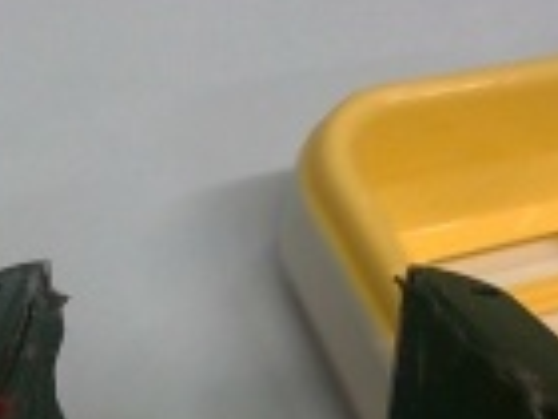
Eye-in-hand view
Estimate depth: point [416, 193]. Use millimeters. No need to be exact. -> 186
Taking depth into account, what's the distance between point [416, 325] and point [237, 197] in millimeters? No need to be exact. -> 100
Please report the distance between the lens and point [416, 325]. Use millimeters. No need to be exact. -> 100
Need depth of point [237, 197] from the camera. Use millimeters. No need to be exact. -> 196
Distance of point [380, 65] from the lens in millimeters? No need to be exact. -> 233
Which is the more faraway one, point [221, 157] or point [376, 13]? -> point [376, 13]
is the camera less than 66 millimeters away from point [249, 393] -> No
